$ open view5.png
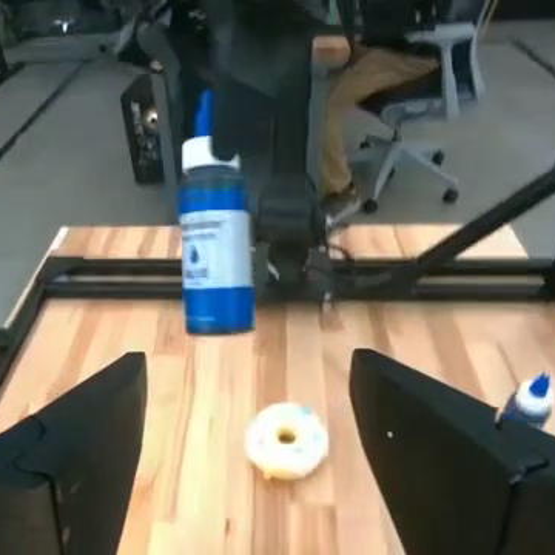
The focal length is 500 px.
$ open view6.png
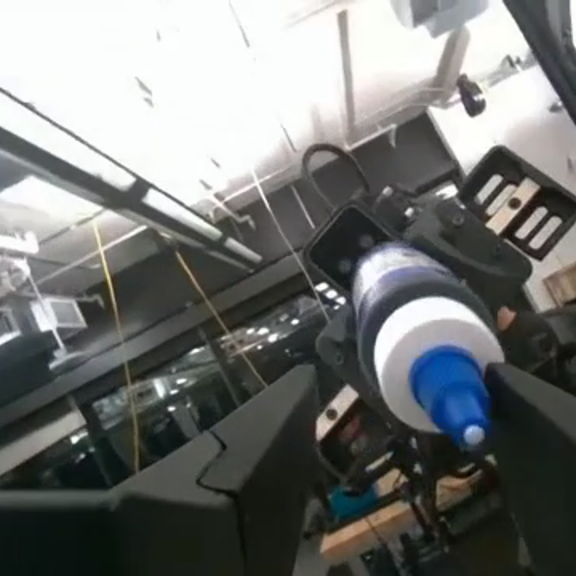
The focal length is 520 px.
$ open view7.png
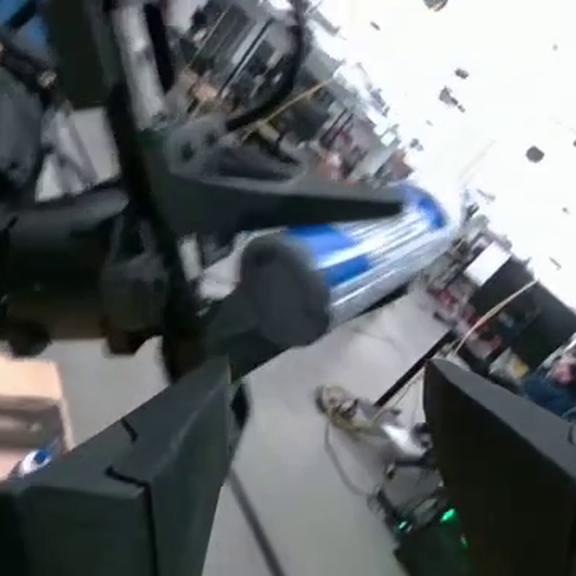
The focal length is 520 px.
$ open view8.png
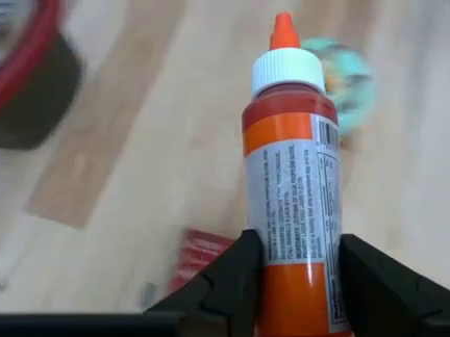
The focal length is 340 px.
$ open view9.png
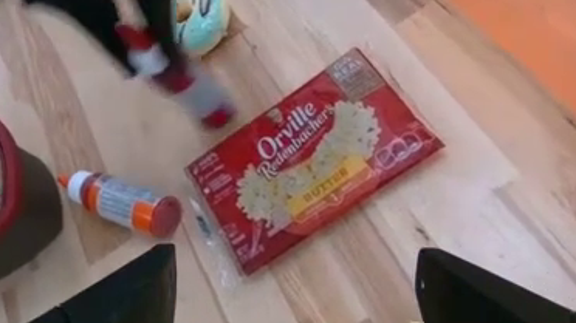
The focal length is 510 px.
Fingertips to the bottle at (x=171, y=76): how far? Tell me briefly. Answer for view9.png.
Estimated at 25 cm.

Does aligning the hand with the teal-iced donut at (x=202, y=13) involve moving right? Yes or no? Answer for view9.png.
No.

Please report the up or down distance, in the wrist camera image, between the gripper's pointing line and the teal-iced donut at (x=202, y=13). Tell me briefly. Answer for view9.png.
Go 4 cm up.

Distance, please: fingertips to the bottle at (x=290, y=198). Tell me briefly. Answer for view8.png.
roughly 2 cm

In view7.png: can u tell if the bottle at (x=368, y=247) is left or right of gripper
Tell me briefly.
Should be right.

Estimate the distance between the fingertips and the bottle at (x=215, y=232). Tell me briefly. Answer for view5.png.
13 cm, roughly.

